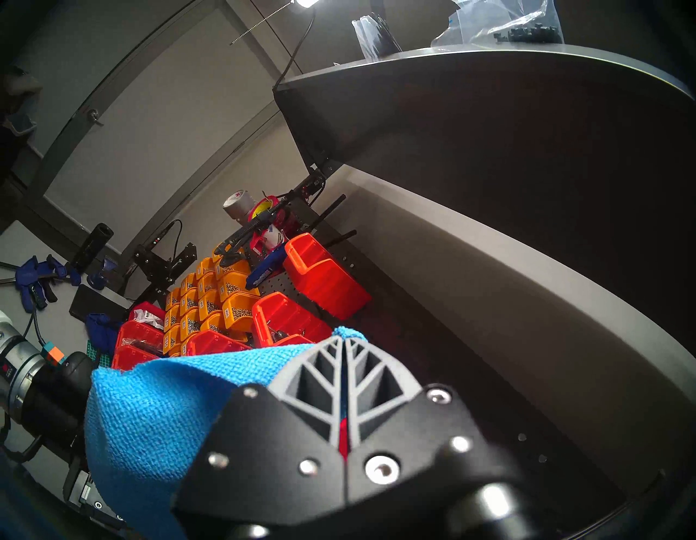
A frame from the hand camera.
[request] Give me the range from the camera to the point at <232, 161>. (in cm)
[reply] 219.8 cm
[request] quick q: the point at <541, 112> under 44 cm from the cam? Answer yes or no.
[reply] Yes
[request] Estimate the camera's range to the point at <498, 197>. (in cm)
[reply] 36.2 cm
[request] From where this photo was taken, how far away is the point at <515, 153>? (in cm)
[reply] 27.4 cm
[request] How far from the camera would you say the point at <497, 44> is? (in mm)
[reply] 197 mm
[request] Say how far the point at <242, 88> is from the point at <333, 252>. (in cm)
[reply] 206.3 cm
